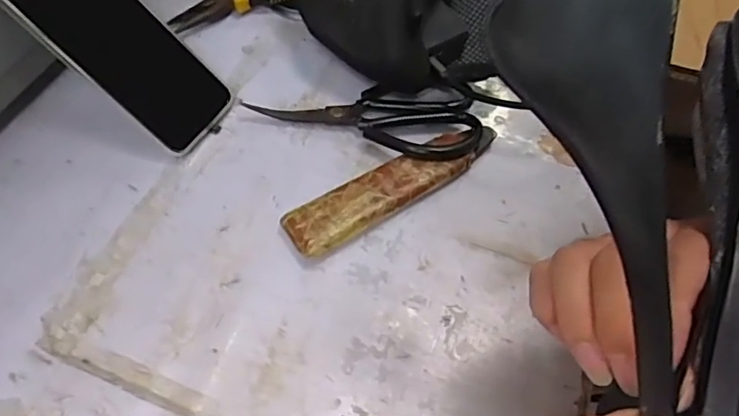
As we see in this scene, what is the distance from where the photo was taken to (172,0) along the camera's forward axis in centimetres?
52.4

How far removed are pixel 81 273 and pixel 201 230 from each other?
0.083 meters

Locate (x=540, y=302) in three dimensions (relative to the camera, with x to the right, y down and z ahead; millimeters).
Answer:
(85, 47, 279)

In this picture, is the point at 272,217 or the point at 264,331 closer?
the point at 264,331

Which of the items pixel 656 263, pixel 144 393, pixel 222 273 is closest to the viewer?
pixel 656 263

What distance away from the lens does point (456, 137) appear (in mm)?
454

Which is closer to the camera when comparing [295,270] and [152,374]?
[152,374]

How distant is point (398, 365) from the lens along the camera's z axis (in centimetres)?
36.7

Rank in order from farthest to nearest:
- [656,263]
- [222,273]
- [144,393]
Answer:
[222,273] → [144,393] → [656,263]

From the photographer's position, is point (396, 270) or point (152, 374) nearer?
point (152, 374)

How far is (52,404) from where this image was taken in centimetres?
33.6

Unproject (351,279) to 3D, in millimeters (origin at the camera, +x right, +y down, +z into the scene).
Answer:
(-13, 50, 395)

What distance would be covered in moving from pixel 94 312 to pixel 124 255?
0.043 meters

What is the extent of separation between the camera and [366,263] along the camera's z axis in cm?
40.3

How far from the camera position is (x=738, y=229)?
0.763 ft

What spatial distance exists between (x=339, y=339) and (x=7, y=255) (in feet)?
0.760

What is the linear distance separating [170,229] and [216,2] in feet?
0.752

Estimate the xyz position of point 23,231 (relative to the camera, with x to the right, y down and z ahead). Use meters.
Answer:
(-0.241, 0.016, 0.390)

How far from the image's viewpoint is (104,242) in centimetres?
39.2

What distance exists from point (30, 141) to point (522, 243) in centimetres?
38.3

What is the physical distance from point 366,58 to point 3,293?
308 millimetres

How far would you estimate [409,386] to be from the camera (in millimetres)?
361

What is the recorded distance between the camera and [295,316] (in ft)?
1.240
